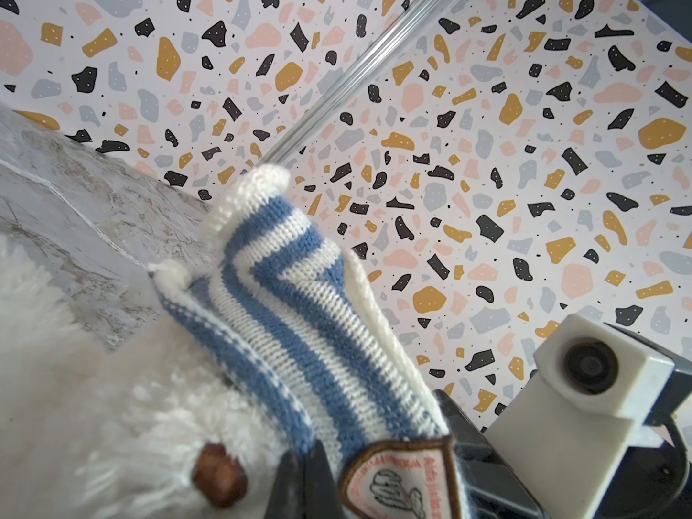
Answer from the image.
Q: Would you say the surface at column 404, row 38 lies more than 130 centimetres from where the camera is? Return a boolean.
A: False
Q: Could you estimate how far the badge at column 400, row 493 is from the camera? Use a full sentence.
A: Looking through the camera, the badge at column 400, row 493 is about 8.6 centimetres away.
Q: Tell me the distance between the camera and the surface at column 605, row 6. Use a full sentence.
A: The surface at column 605, row 6 is at a depth of 74.9 centimetres.
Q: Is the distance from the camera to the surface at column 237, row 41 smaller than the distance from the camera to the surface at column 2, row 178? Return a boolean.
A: False
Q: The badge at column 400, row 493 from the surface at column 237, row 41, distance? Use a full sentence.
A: A string stretched from the badge at column 400, row 493 to the surface at column 237, row 41 would measure 67.3 centimetres.
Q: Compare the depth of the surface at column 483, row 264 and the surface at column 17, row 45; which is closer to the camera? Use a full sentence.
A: Of the surface at column 483, row 264 and the surface at column 17, row 45, the shallower in depth is the surface at column 17, row 45.
